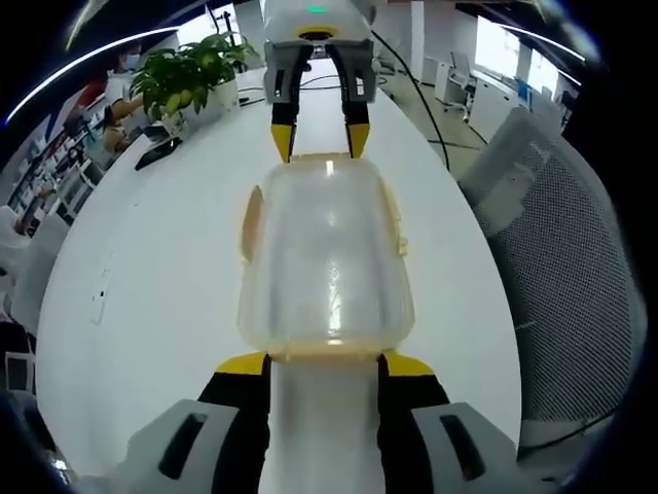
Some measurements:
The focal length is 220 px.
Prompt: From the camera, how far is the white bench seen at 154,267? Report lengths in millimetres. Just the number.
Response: 235

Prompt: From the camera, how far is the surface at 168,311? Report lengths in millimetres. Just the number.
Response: 200

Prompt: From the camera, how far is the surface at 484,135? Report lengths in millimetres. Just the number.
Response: 1729

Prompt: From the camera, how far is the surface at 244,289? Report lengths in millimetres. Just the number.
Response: 202

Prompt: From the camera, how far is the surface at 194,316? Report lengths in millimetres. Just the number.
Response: 196

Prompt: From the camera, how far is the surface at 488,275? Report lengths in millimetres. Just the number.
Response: 197

